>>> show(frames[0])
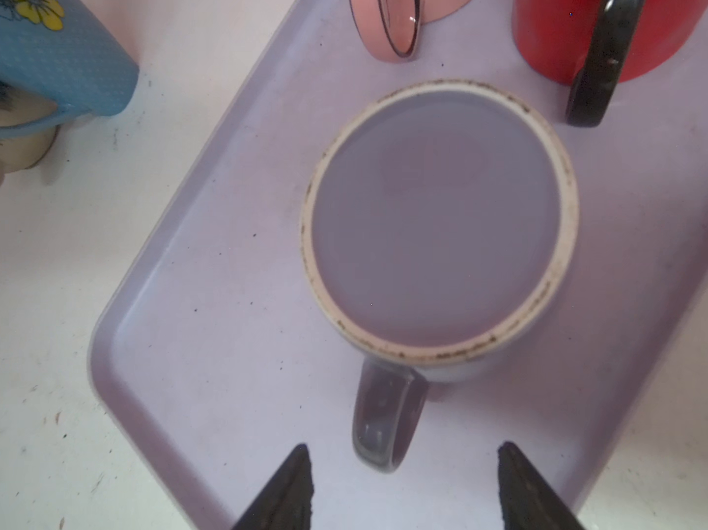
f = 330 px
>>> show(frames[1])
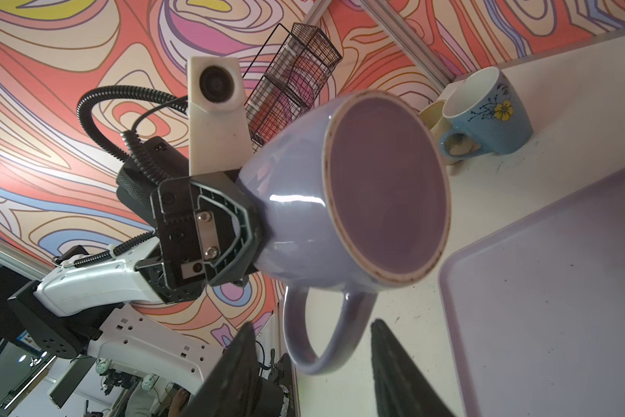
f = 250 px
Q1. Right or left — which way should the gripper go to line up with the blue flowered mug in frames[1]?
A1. right

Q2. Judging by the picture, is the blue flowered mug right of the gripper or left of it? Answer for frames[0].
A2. left

